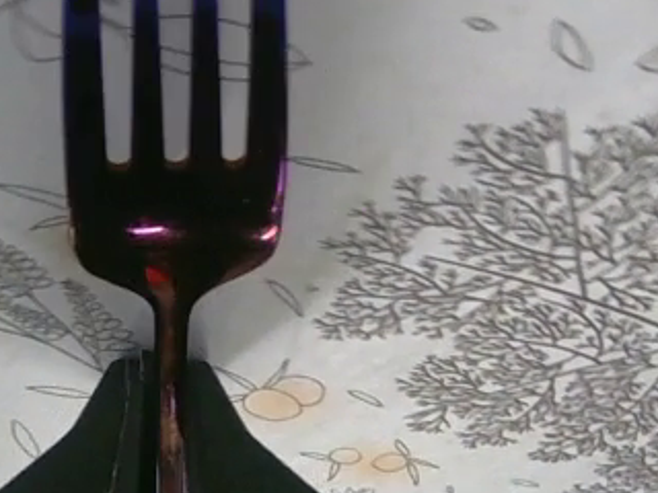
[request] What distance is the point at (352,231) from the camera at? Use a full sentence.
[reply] The point at (352,231) has a depth from the camera of 12.5 centimetres.
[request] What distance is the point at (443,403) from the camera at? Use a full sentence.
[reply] The point at (443,403) has a depth from the camera of 15.8 centimetres.
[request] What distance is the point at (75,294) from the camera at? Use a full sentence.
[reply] The point at (75,294) has a depth from the camera of 12.9 centimetres.
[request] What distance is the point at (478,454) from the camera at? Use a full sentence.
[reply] The point at (478,454) has a depth from the camera of 17.2 centimetres.
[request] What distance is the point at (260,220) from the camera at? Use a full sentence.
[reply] The point at (260,220) has a depth from the camera of 10.9 centimetres.
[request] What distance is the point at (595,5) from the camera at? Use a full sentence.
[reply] The point at (595,5) has a depth from the camera of 10.2 centimetres.
